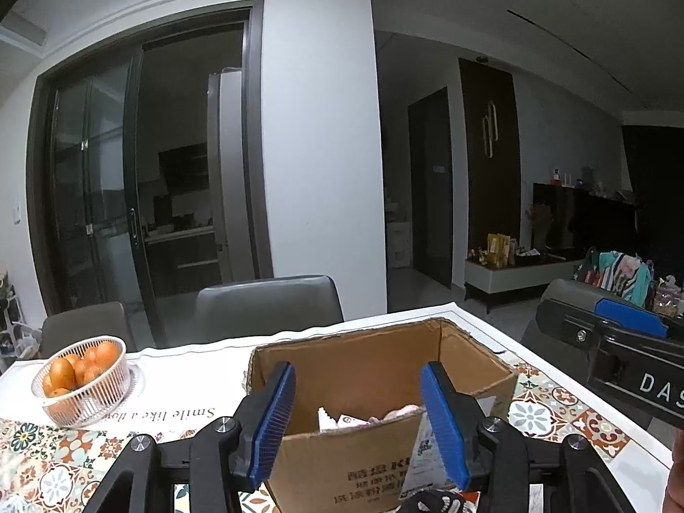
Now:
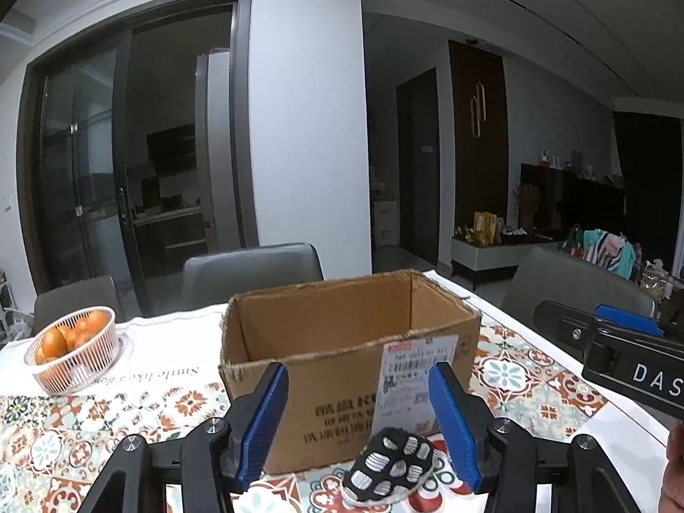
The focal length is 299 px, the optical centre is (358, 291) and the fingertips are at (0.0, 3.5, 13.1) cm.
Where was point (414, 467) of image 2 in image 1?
out of view
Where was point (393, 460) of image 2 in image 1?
out of view
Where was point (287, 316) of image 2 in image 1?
[312, 367]
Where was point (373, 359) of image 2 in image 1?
[411, 427]
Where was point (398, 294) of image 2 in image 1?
[427, 343]
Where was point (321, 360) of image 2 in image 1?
[357, 432]
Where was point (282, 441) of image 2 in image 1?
[311, 501]
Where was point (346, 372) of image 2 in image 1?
[382, 441]
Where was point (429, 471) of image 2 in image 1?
out of view
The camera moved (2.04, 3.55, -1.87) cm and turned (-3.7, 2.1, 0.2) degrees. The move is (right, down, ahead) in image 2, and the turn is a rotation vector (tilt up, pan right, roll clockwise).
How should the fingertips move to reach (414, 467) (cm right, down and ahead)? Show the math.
Match in image 1: out of view, so can't triangulate
Depth ~ 24.0 cm
Right of the camera ~ 5.2 cm
Down from the camera ~ 16.2 cm
Offset = (right, down, depth) - fingertips = (5.2, 16.2, 24.0) - (0.0, 3.5, 13.1) = (5.2, 12.7, 10.9) cm
Is that point where the fingertips would close? no
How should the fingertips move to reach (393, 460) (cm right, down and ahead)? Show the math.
Match in image 1: out of view, so can't triangulate
Depth ~ 22.4 cm
Right of the camera ~ 3.0 cm
Down from the camera ~ 14.3 cm
Offset = (right, down, depth) - fingertips = (3.0, 14.3, 22.4) - (0.0, 3.5, 13.1) = (3.0, 10.8, 9.3) cm
Is that point where the fingertips would close? no
